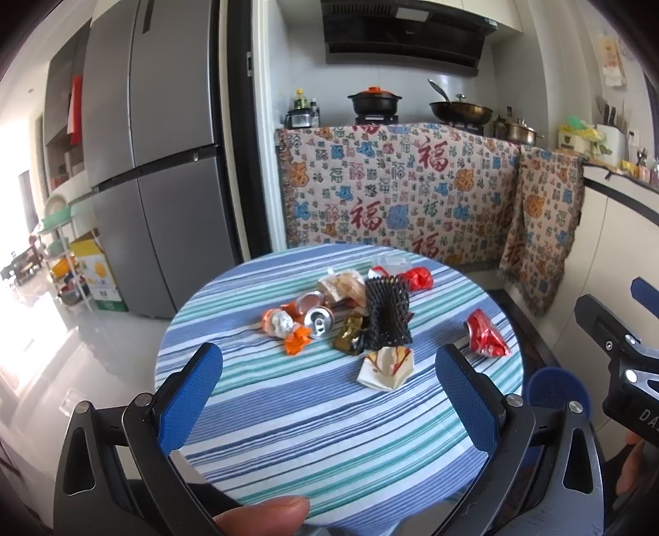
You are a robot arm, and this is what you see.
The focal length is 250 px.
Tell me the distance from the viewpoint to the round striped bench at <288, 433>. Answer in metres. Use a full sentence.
The camera is separated from the round striped bench at <288, 433> by 0.255 m.

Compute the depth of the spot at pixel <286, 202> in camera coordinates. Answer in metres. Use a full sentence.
In this image, the depth of the spot at pixel <286, 202> is roughly 0.865 m.

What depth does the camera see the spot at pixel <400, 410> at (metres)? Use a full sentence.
The z-distance from the camera to the spot at pixel <400, 410> is 0.276 m.

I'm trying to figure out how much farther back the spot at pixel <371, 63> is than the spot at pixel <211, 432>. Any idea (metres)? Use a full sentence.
Along the depth axis, the spot at pixel <371, 63> lies beyond the spot at pixel <211, 432> by 0.844 m.

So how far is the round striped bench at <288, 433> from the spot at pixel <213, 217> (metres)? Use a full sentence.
The direct distance between the round striped bench at <288, 433> and the spot at pixel <213, 217> works out to 0.814 m.

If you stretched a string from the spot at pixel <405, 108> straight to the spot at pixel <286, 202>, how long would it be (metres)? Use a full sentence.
A straight line from the spot at pixel <405, 108> to the spot at pixel <286, 202> would be 1.038 m long.

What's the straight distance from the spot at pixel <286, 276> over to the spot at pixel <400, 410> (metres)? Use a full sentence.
The vector from the spot at pixel <286, 276> to the spot at pixel <400, 410> has a length of 0.394 m.

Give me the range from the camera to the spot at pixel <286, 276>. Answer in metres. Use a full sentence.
The spot at pixel <286, 276> lies at roughly 0.581 m from the camera.

